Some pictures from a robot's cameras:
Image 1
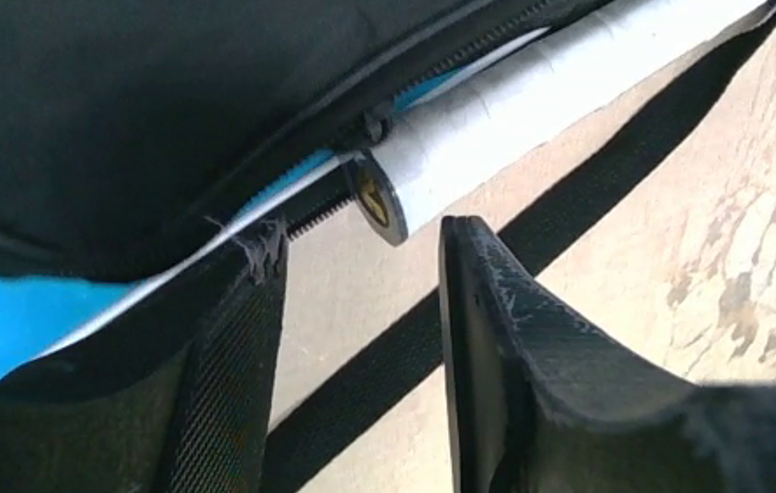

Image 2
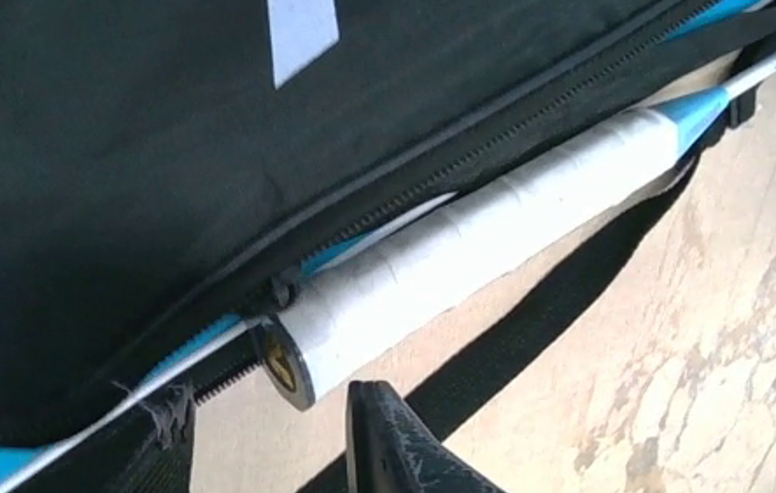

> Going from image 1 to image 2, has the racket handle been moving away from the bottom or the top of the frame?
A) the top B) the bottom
A
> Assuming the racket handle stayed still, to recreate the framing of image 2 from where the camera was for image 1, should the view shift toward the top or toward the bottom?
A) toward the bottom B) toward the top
B
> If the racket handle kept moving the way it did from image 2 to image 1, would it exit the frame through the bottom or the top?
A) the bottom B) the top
B
